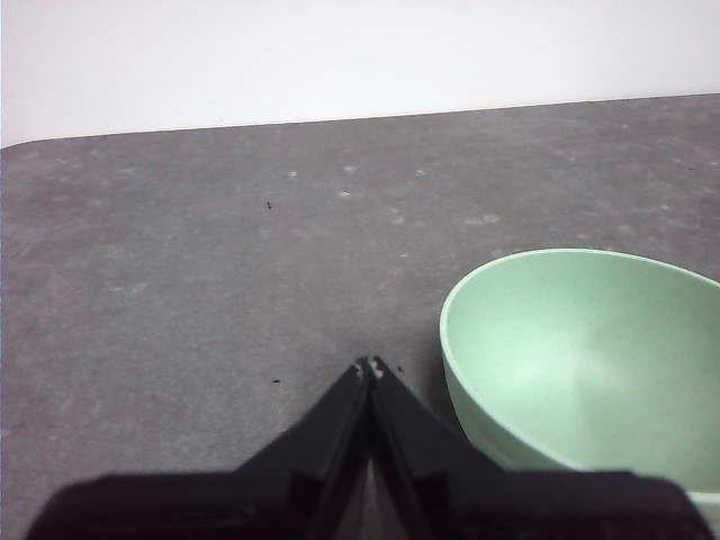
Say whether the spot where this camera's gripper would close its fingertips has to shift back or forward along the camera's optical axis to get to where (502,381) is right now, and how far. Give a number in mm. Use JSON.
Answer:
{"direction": "forward", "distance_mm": 140}

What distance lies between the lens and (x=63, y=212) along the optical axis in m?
0.504

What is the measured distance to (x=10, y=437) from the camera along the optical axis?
0.885ft

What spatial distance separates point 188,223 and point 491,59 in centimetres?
51.4

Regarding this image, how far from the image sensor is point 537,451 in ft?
0.556

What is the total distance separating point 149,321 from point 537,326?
0.834ft

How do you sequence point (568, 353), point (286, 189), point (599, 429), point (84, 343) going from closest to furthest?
1. point (599, 429)
2. point (568, 353)
3. point (84, 343)
4. point (286, 189)

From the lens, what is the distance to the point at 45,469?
0.830 ft

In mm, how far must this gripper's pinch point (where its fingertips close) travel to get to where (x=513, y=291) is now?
163

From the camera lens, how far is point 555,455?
0.166 meters

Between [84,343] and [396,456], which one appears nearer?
[396,456]

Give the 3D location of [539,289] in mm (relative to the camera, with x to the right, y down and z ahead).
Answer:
(93, 10, 281)

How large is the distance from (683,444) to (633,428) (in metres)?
0.024

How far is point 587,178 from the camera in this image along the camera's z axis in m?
0.558

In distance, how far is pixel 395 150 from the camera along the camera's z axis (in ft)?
2.130

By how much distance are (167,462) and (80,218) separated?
328 mm

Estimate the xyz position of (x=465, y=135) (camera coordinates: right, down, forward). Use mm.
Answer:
(130, -183, 693)

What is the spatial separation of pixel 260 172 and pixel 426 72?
0.312m

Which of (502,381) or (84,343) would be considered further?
(84,343)

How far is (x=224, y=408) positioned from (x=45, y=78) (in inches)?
23.28

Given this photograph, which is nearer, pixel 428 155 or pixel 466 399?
pixel 466 399

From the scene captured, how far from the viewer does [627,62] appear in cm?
79.5

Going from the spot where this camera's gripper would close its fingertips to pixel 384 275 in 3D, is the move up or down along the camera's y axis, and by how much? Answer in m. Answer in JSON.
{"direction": "up", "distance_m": 0.024}

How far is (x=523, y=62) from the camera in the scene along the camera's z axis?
2.505 feet

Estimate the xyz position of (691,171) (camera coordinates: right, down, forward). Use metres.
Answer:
(0.357, -0.110, 0.568)

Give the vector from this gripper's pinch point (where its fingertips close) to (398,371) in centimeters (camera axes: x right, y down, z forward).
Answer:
(1.8, 3.4, 17.5)

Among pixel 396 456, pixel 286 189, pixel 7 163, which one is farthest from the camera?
pixel 7 163
